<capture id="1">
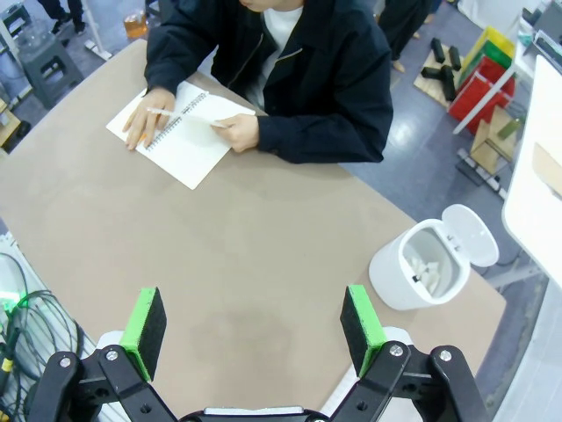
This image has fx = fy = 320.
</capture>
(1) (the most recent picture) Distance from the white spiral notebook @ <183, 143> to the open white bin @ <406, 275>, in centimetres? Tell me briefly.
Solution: Best guess: 50.5 cm.
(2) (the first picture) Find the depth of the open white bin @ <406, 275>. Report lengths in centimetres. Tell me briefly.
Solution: I'd estimate 46.4 cm.
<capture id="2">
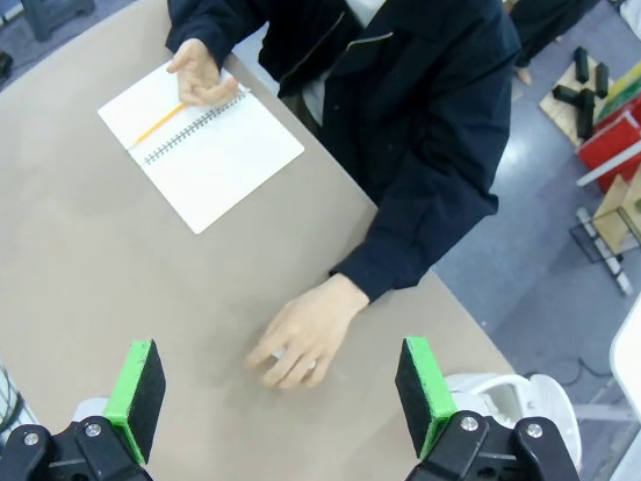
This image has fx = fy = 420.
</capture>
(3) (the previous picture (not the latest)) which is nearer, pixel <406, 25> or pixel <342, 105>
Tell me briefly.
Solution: It looks like pixel <342, 105> is nearer.
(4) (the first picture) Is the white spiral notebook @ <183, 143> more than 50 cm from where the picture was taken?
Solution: yep
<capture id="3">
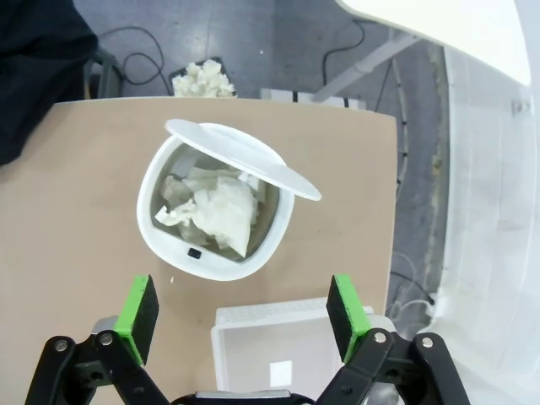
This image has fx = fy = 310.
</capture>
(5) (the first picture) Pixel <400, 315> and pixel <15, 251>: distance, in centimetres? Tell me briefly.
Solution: Estimated: 95.2 cm.
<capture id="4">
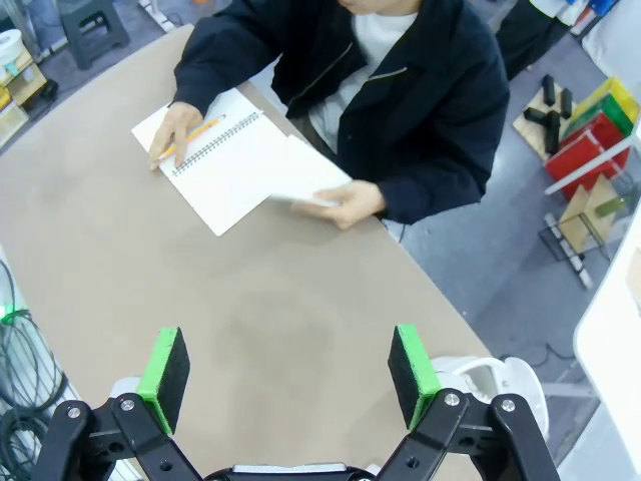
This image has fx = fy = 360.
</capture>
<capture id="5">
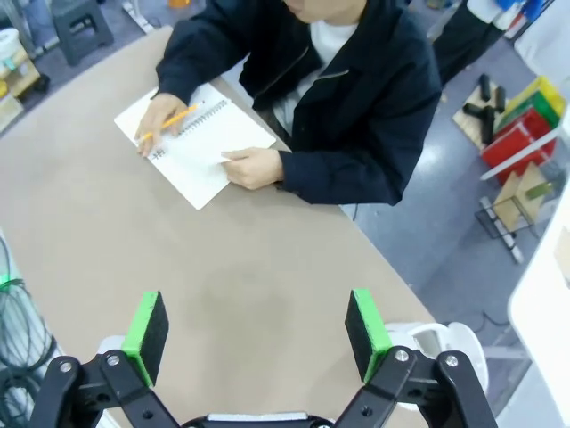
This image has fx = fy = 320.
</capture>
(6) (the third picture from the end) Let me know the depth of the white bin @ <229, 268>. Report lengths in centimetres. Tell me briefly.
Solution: The depth is 27.3 cm.
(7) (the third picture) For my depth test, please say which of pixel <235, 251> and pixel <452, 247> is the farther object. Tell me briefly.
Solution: Farther: pixel <452, 247>
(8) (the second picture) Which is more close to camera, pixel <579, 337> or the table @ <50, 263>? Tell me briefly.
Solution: The table @ <50, 263>, it seems.
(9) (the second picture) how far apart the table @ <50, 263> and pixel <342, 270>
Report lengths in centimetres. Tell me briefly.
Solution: Estimated: 42.0 cm.
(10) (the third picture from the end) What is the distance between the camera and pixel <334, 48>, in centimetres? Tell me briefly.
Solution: Approximately 130.1 cm.
